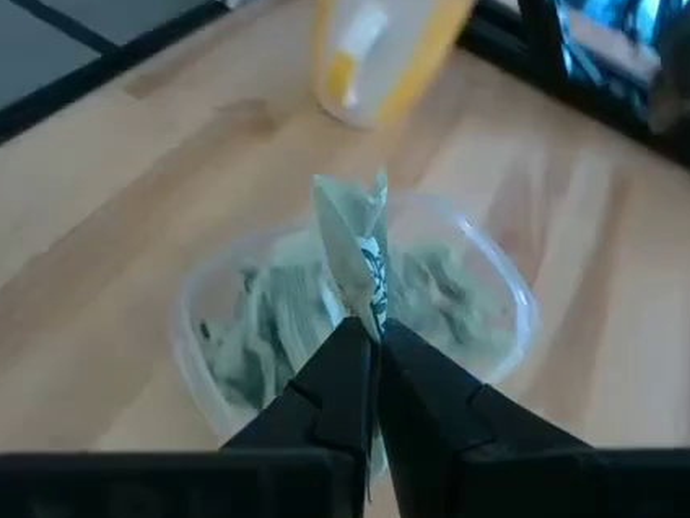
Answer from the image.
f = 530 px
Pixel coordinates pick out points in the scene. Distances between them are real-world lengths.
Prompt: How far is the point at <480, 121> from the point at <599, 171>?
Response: roughly 9.5 centimeters

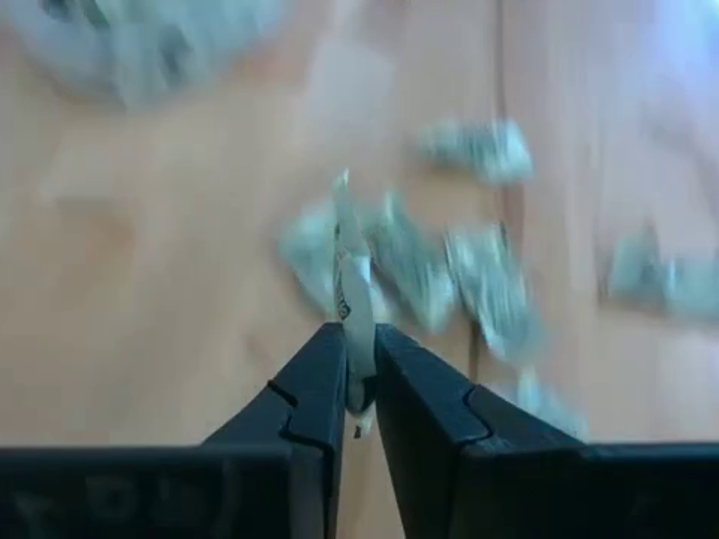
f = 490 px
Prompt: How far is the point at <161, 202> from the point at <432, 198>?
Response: roughly 11.3 centimeters

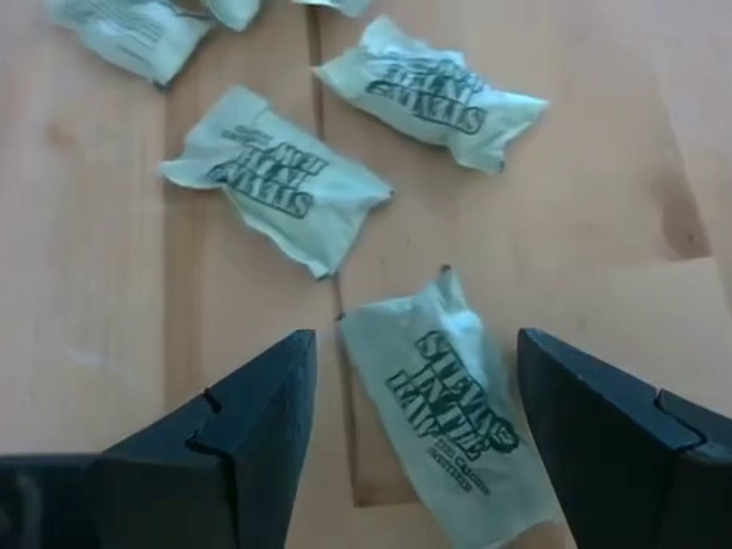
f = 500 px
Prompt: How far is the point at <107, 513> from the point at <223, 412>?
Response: roughly 3.2 centimeters

